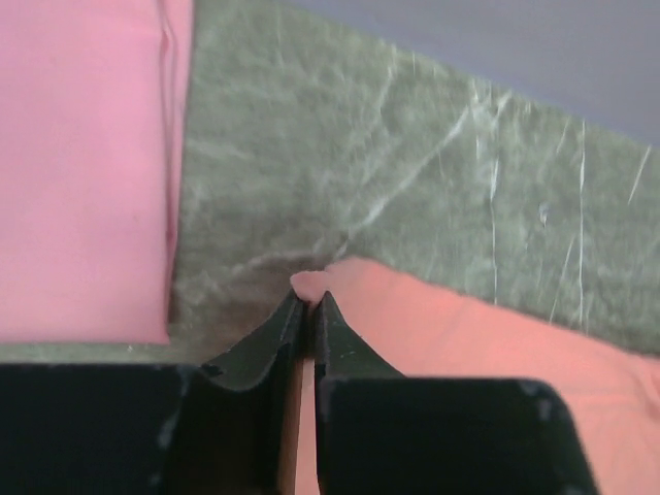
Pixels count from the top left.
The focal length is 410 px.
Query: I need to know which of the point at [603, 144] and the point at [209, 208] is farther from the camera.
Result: The point at [603, 144], I'd say.
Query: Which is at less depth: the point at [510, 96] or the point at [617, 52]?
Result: The point at [617, 52].
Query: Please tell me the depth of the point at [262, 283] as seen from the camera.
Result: About 249 mm from the camera.
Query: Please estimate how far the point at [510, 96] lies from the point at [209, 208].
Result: I get 250 mm.
